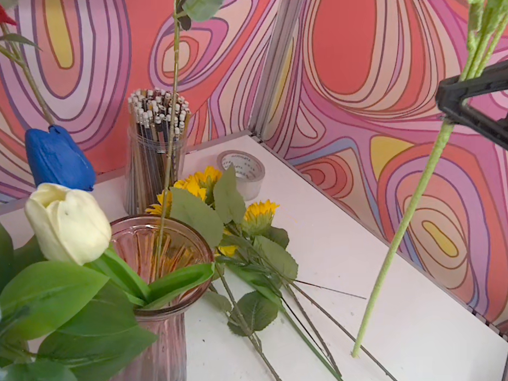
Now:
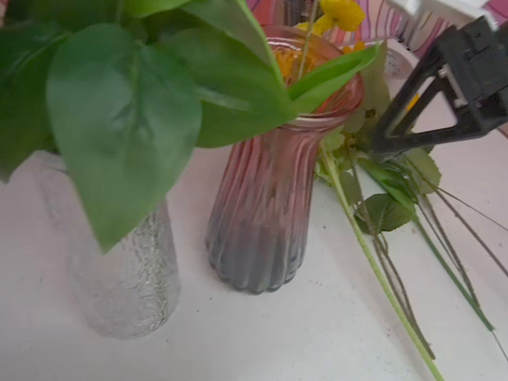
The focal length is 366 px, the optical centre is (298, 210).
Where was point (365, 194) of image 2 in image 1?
[237, 297]
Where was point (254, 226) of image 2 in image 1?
out of view
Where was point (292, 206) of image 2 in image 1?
[167, 354]
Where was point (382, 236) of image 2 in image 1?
[255, 335]
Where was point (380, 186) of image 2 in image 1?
[249, 286]
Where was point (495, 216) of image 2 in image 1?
[345, 289]
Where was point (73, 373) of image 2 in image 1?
out of view
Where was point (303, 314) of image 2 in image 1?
out of view
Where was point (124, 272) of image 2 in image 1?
out of view
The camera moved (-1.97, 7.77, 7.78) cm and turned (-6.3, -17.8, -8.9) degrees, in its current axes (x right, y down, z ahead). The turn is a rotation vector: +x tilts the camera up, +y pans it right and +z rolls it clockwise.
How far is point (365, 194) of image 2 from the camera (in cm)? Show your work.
Match in image 1: (237, 297)
Lens distortion: small, but non-square pixels can throw off triangulation
Depth ≈ 49.0 cm
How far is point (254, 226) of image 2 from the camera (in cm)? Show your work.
Match in image 1: out of view, so can't triangulate
Depth ≈ 30.1 cm
